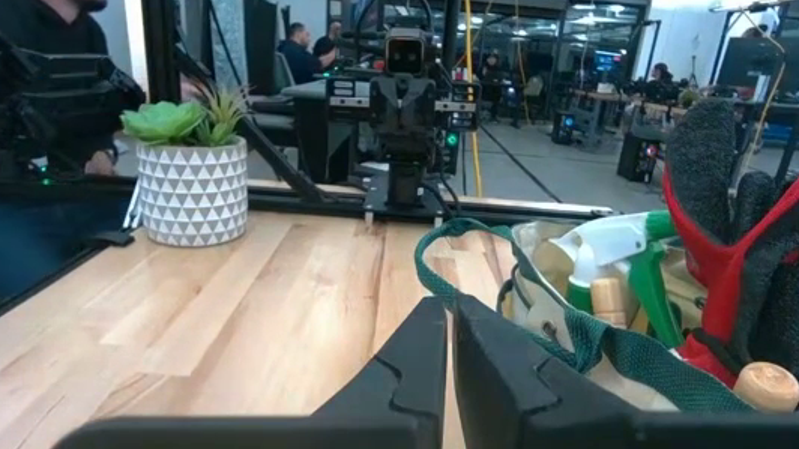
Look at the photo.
Q1. The potted green plant at (191,147) less wide than 0.052 meters? True or false?
A1. false

Q2. Taking depth into account, what's the distance between the potted green plant at (191,147) and the bag at (642,373) in m? Number only.
A2. 0.528

